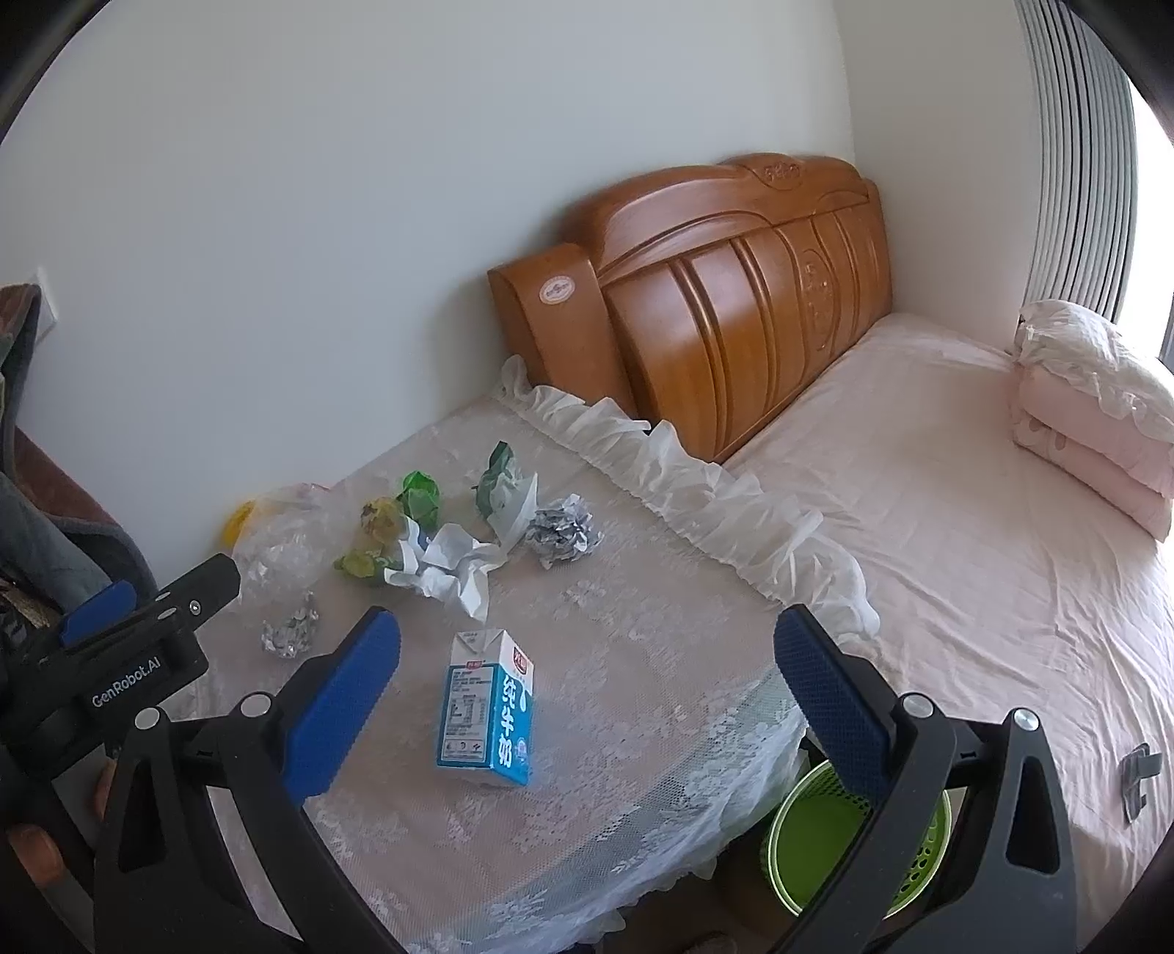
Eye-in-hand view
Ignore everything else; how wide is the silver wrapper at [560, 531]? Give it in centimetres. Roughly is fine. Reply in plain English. Side to side, the width of the silver wrapper at [560, 531] is about 6 cm.
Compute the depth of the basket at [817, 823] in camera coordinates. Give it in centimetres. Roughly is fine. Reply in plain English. In camera coordinates, the basket at [817, 823] has a depth of 52 cm.
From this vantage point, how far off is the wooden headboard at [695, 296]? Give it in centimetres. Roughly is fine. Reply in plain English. In this image, the depth of the wooden headboard at [695, 296] is roughly 72 cm.
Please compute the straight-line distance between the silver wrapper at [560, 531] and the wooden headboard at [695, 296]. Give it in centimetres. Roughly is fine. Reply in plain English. The direct distance between the silver wrapper at [560, 531] and the wooden headboard at [695, 296] works out to 53 cm.
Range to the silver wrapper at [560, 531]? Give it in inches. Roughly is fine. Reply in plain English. The camera is separated from the silver wrapper at [560, 531] by 16 in.
